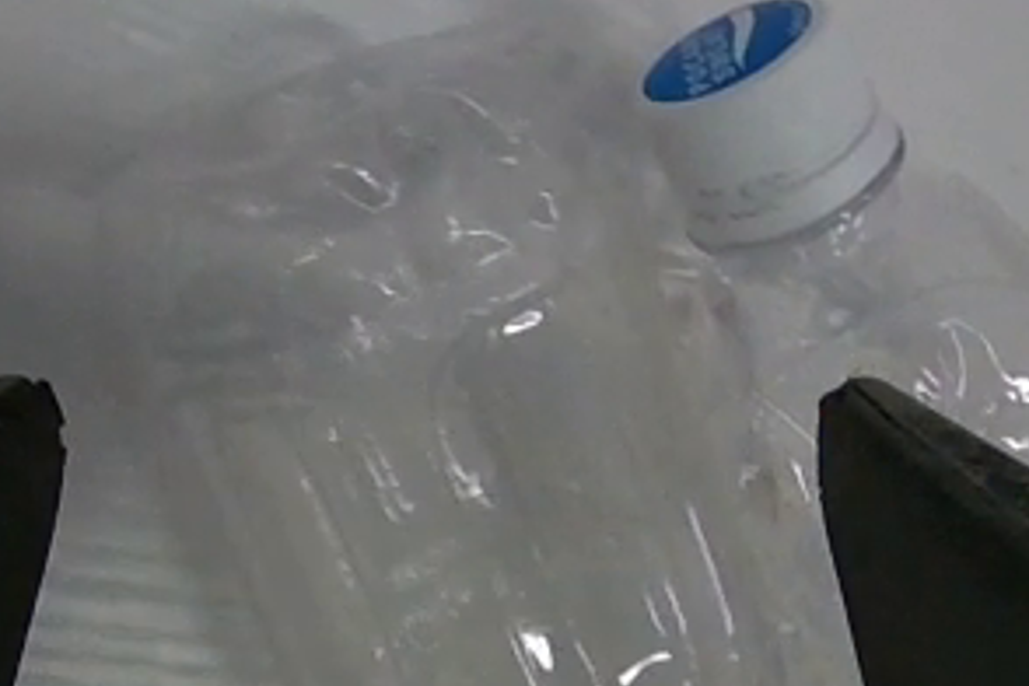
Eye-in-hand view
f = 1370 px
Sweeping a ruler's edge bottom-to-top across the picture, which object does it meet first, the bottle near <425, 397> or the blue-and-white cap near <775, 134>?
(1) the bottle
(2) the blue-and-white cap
1
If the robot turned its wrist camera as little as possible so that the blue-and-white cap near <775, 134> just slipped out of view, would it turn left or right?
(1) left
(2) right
1
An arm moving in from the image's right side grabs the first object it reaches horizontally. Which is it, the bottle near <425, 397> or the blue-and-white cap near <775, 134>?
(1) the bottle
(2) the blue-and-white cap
2
